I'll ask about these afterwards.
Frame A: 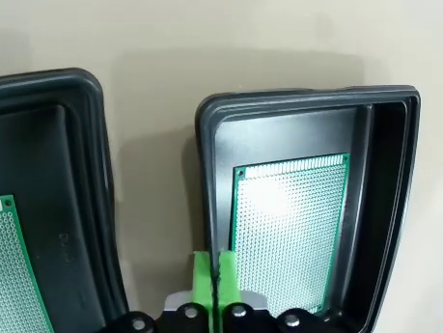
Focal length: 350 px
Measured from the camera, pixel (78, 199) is 13.8 centimetres away.
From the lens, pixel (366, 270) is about 19.7 centimetres away.
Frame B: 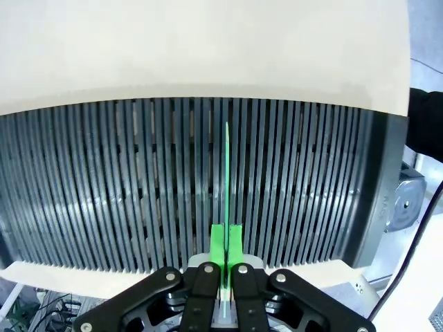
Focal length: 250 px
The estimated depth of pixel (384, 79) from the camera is 22.2 centimetres.
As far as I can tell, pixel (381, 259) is 153.4 centimetres from the camera.
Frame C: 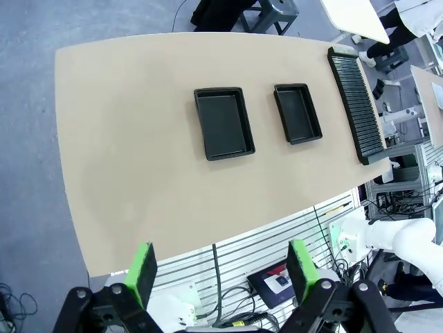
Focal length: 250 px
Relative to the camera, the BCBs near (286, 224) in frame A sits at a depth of 17.4 centimetres.
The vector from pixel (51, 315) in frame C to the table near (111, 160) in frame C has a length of 132.0 centimetres.
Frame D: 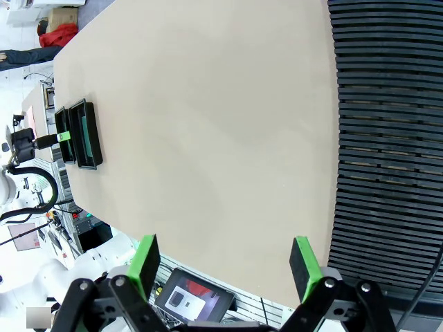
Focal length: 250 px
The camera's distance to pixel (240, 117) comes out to 32.8 centimetres.
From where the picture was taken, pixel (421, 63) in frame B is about 106.3 centimetres away.
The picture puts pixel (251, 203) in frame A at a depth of 16.1 centimetres.
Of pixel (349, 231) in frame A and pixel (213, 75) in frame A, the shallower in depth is pixel (213, 75) in frame A.
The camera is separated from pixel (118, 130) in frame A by 14.2 centimetres.
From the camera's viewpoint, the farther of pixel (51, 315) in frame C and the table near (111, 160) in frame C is pixel (51, 315) in frame C.
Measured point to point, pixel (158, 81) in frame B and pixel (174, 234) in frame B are 14.4 centimetres apart.
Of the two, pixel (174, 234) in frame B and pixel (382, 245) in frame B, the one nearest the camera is pixel (174, 234) in frame B.
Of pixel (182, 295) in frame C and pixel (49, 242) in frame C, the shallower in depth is pixel (182, 295) in frame C.
